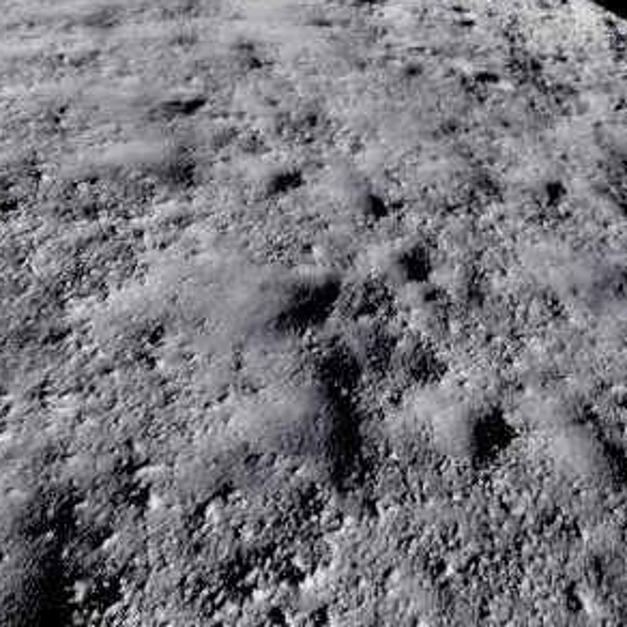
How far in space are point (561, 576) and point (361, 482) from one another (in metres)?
1.38

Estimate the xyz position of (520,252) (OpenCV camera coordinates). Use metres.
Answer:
(2.34, -0.63, 7.94)

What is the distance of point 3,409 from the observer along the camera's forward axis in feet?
14.5

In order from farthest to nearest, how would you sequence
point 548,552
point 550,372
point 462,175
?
point 462,175, point 550,372, point 548,552

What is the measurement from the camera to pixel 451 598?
381cm

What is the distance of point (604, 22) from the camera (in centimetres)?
2158

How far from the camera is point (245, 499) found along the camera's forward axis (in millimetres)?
4148

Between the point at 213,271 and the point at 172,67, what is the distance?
485cm

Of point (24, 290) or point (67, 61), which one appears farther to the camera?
point (67, 61)

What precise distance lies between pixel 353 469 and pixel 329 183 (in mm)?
4510

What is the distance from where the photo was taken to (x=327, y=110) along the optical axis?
1018 cm

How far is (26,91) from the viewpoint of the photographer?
8.38m

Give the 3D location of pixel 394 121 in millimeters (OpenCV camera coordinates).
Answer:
(1175, -2688, 10551)

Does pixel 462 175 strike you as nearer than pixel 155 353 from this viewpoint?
No

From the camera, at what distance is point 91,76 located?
359 inches

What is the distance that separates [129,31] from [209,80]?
1.67 m

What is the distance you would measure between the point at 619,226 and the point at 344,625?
7.52 metres

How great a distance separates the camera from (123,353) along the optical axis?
509 cm

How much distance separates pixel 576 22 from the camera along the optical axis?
20366mm

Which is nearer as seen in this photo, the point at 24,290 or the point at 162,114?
the point at 24,290

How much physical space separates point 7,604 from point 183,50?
8.93 metres

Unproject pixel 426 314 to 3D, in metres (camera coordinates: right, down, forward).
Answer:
(1.04, 0.05, 6.38)

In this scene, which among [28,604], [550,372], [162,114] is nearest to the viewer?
[28,604]
